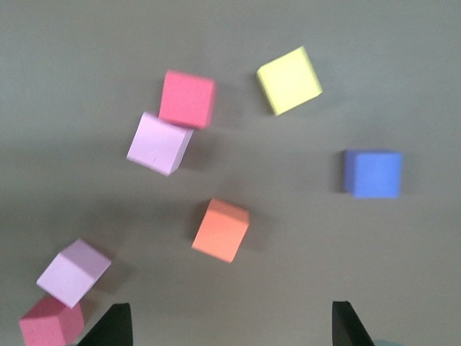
Tell me if the pink block located at <188, 94> would slide into a 0.04 metres opening without touching the sides.
[a] No
[b] Yes
-> [a] No
depth check: the pink foam cube located at <51, 326> vs the pink block located at <188, 94>, which is farther
[a] the pink block
[b] the pink foam cube
-> [b] the pink foam cube
